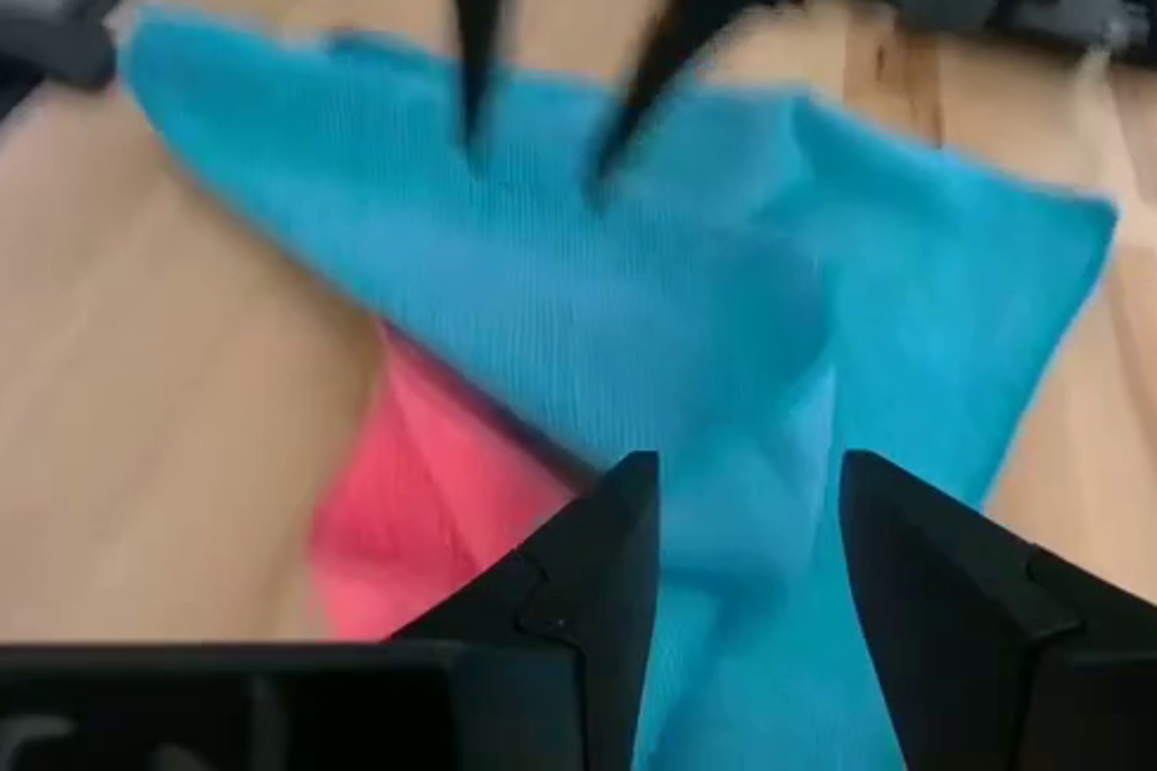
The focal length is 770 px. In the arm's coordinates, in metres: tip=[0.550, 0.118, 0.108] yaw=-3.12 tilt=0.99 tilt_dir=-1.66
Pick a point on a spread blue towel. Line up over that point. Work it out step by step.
Spread blue towel: at (719, 274)
Where the gripper would land: (669, 652)
Gap right in the picture ≈ 0.012 m
Gap up in the picture ≈ 0.115 m
Picture right, in the arm's axes = (cos(yaw), sin(yaw)) = (cos(-3.12), sin(-3.12)) = (-1.000, -0.022)
Picture up, in the arm's axes = (-sin(yaw), cos(yaw)) = (0.022, -1.000)
Move = gap right × picture right + gap up × picture up = 0.012 × (-1.000, -0.022) + 0.115 × (0.022, -1.000) = (-0.009, -0.115) m
Target = tip + move = (0.550, 0.118) + (-0.009, -0.115) = (0.541, 0.003) m
Distance to move = √((-0.009)² + (-0.115)²) = 0.115 m
Lined up to begin with (within 0.02 m)? 0.115 ≥ 0.02, so no
